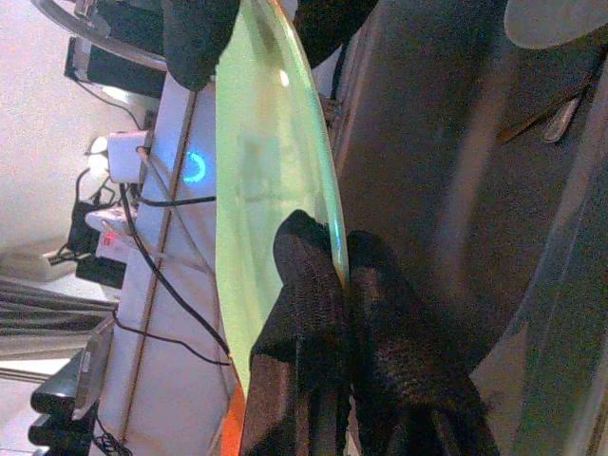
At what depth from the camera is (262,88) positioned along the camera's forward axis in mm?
155

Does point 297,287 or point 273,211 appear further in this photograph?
point 273,211

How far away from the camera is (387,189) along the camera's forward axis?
483 mm

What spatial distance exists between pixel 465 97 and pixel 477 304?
10.19 inches

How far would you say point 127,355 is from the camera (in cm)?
53.8

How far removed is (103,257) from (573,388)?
610 mm

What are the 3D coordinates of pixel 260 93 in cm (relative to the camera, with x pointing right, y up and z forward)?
(-1.9, 5.8, 15.7)

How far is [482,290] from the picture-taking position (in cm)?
41.4

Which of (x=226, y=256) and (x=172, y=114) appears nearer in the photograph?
(x=226, y=256)

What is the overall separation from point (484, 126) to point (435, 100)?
68 millimetres

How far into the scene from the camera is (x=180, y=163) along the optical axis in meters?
0.538

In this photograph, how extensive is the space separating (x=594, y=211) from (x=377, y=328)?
0.099 metres

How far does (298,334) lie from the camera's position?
6.3cm

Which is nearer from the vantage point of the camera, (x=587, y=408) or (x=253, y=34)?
(x=587, y=408)

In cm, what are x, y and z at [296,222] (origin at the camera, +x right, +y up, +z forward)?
(-0.3, 0.3, 9.6)

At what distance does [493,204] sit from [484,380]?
13.08 inches

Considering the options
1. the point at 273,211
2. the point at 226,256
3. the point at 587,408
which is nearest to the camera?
the point at 587,408

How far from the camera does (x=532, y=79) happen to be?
0.431 m

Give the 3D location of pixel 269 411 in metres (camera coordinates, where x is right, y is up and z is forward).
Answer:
(-0.006, -0.027, 0.058)

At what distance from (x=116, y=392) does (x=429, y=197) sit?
0.510 metres

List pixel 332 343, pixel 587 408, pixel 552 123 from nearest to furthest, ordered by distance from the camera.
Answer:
pixel 332 343 → pixel 587 408 → pixel 552 123

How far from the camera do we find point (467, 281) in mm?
432

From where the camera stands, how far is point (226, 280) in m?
0.250
